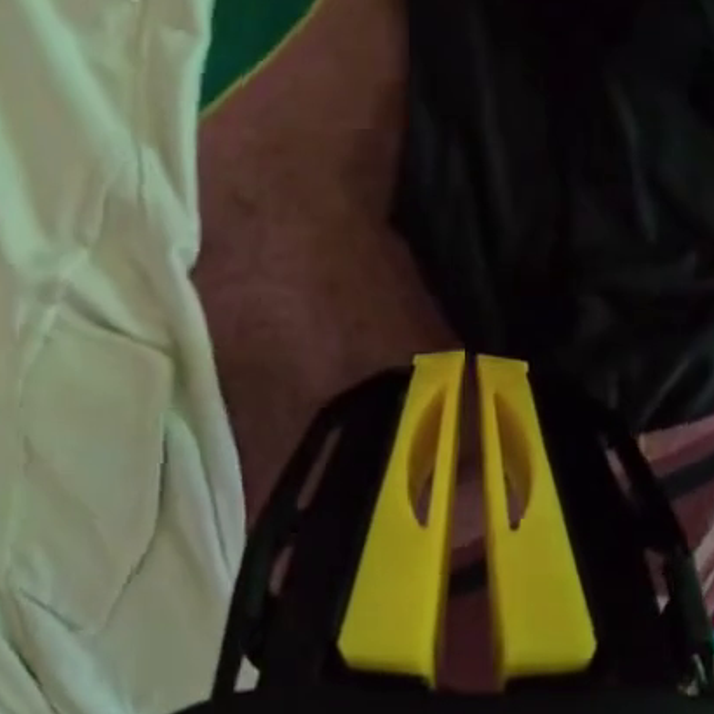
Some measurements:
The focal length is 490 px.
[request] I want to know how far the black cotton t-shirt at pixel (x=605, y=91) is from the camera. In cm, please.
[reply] About 16.9 centimeters
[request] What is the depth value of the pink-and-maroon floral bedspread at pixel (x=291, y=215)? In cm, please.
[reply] About 18.2 centimeters
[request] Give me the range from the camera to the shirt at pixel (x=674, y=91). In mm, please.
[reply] About 167 millimeters
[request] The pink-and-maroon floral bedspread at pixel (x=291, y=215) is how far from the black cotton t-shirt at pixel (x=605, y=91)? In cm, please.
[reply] About 13.8 centimeters
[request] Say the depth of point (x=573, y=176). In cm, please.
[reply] About 17.3 centimeters
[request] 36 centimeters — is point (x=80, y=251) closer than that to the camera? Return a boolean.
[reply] True
